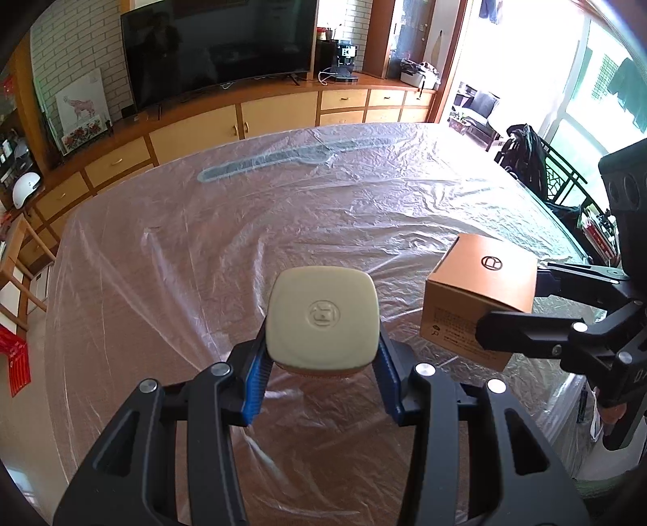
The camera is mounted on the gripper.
Query: How much farther into the scene does the long wooden sideboard at [279, 109] lie than the small jar at [322, 320]?
A. 71 centimeters
B. 128 centimeters
Result: B. 128 centimeters
Query: In terms of depth, which comes first from the camera: the point at [320, 167] or the wide tabletop at [283, 211]?
A. the point at [320, 167]
B. the wide tabletop at [283, 211]
Result: B. the wide tabletop at [283, 211]
Query: Checking: how far is the point at [275, 289] from my camera right now?
A. 5 centimeters
B. 3 centimeters
C. 11 centimeters
D. 21 centimeters
Result: C. 11 centimeters
Query: Work out how far the point at [339, 409] is from the camera's viewpoint.
A. 7 centimeters
B. 26 centimeters
C. 14 centimeters
Result: C. 14 centimeters
Query: What is the depth value of the point at [157, 360]?
A. 21 centimeters
B. 9 centimeters
C. 6 centimeters
D. 14 centimeters
Result: D. 14 centimeters
Query: What's the front-to-back distance from the point at [512, 405] to the point at [160, 239], relative to the camera?
A. 26 centimeters
B. 8 centimeters
C. 14 centimeters
Result: C. 14 centimeters
